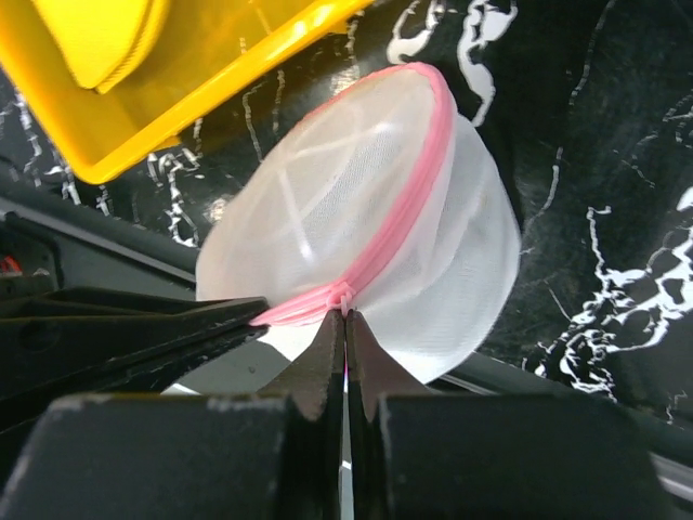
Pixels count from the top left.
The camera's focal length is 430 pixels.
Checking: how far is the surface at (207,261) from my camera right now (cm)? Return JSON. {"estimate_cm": 20.3}
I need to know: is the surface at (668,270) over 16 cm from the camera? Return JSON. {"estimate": true}
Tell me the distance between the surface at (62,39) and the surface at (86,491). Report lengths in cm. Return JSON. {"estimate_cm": 32.5}
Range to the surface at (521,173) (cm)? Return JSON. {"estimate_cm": 24.6}
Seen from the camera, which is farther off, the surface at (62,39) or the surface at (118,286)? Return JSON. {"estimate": "surface at (118,286)"}
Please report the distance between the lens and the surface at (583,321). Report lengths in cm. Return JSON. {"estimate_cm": 26.7}
